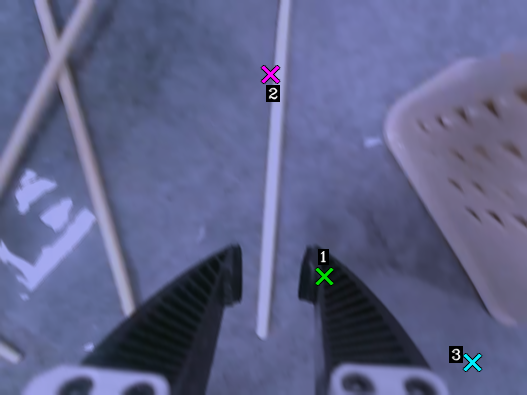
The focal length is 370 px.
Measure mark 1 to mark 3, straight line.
15.9 centimetres.
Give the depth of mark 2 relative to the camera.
19.8 centimetres.
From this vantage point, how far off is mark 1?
11.8 centimetres.
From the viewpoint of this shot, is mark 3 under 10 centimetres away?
No.
